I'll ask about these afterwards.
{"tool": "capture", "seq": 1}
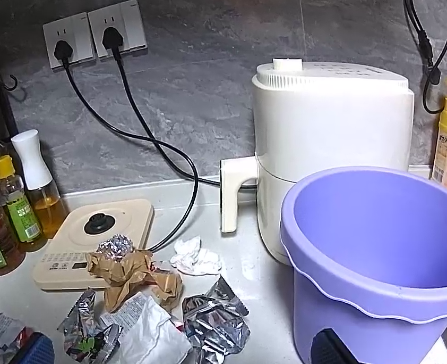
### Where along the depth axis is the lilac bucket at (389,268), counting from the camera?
~34.5cm.

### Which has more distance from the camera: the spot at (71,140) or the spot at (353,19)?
The spot at (71,140).

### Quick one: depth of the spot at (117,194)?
~61.3cm.

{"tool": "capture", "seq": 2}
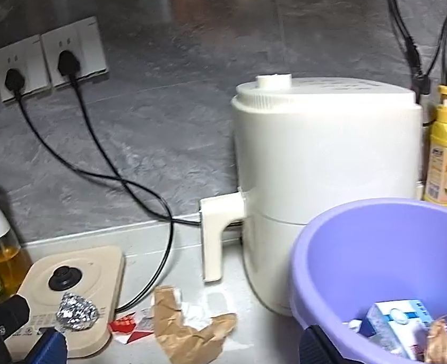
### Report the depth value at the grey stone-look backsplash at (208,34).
~44.2cm.

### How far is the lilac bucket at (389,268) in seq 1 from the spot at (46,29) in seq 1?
~62.9cm.

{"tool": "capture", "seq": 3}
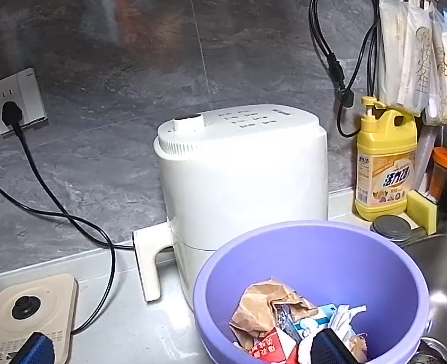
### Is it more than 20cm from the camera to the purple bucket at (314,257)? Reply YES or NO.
YES.

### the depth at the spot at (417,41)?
~50.3cm.

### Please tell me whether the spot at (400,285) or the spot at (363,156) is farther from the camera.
The spot at (363,156).

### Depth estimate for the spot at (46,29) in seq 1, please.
~46.7cm.

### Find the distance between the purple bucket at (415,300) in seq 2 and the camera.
~27.5cm.

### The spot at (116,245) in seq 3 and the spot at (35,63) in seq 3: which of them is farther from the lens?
The spot at (116,245) in seq 3.

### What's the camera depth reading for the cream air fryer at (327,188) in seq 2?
~28.9cm.

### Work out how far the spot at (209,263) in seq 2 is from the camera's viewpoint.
~40.5cm.

